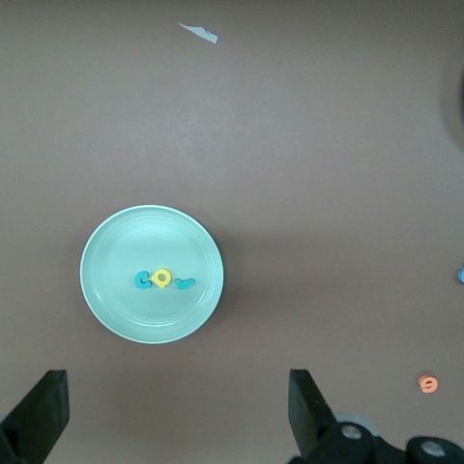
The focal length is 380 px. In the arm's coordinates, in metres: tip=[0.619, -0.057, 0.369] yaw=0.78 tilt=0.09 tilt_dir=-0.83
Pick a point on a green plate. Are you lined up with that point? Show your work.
Green plate: pixel (149, 237)
Going straight down, the gripper lands at: (196, 233)
Error right in the picture ≈ -0.067 m
Error up in the picture ≈ -0.005 m
Picture right, in the arm's axes = (cos(yaw), sin(yaw)) = (cos(0.78), sin(0.78)) = (0.711, 0.703)
Picture up, in the arm's axes = (-sin(yaw), cos(yaw)) = (-0.703, 0.711)
Move = error right · picture right + error up · picture up = -0.067 · (0.711, 0.703) + (-0.005) · (-0.703, 0.711) = (-0.044, -0.051) m
Target = tip + move = (0.619, -0.057) + (-0.044, -0.051) = (0.575, -0.108) m
Distance to move = √((-0.044)² + (-0.051)²) = 0.067 m
Lined up (within 0.02 m)? 0.067 ≥ 0.02, so no
